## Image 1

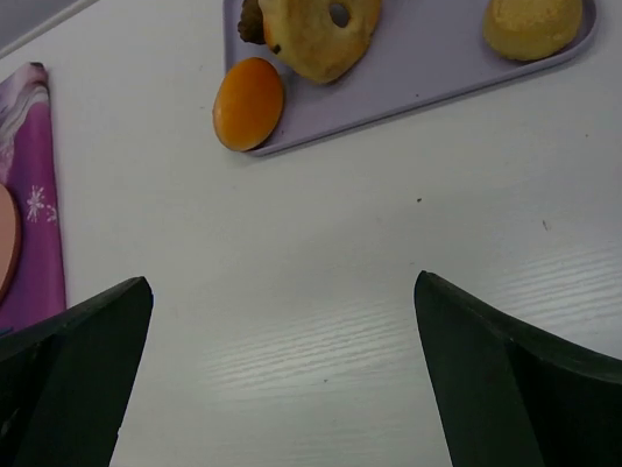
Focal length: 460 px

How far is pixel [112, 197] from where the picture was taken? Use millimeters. about 475 millimetres
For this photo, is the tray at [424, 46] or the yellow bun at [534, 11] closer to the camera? the yellow bun
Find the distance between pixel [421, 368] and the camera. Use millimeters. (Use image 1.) about 310 millimetres
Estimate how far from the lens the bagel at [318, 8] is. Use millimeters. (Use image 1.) about 348 millimetres
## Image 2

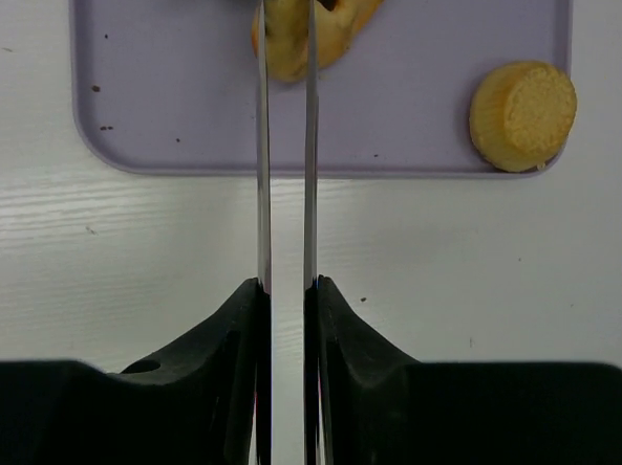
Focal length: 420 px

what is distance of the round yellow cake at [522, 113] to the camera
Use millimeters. about 248 millimetres
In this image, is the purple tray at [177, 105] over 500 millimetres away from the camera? no
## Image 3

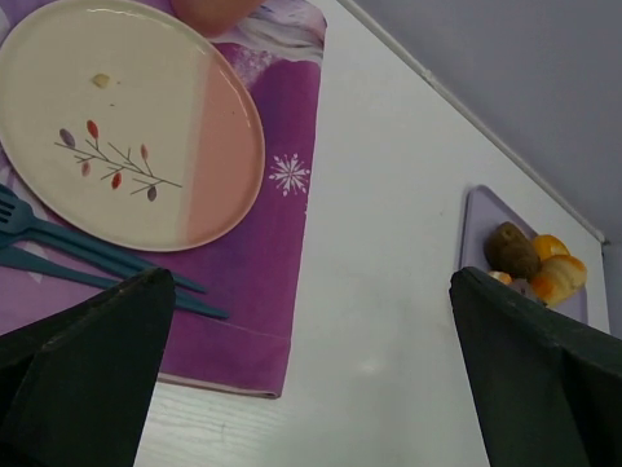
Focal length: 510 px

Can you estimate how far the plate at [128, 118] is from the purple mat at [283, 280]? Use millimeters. about 177 millimetres
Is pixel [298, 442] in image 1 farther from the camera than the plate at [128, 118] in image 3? no
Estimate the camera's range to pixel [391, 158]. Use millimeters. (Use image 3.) about 593 millimetres
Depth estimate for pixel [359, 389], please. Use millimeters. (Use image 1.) about 322 millimetres
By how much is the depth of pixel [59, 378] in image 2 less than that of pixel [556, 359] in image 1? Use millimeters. 47 millimetres
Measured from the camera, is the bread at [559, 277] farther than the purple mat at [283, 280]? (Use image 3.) yes
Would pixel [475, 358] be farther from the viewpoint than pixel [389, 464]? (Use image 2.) yes
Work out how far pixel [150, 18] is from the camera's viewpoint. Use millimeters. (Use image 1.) about 538 millimetres
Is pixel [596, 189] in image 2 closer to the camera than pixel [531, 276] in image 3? yes
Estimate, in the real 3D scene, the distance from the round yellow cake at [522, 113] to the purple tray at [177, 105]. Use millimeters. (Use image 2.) about 204 millimetres
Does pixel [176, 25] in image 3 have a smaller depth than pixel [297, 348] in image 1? no
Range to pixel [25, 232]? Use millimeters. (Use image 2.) about 224 millimetres
